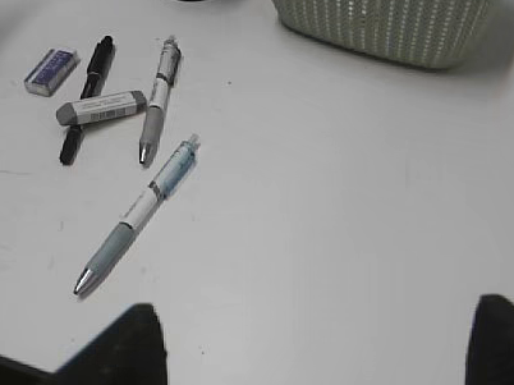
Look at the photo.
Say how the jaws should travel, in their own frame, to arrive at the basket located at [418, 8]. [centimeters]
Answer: Move 8.0 cm to the right, 2.2 cm up and 38.7 cm forward.
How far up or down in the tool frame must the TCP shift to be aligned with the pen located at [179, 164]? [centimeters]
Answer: The TCP, moving up or down in the tool frame to center on the pen located at [179, 164], needs to go 7.4 cm down.
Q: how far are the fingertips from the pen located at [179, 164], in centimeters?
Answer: About 34.0 cm.
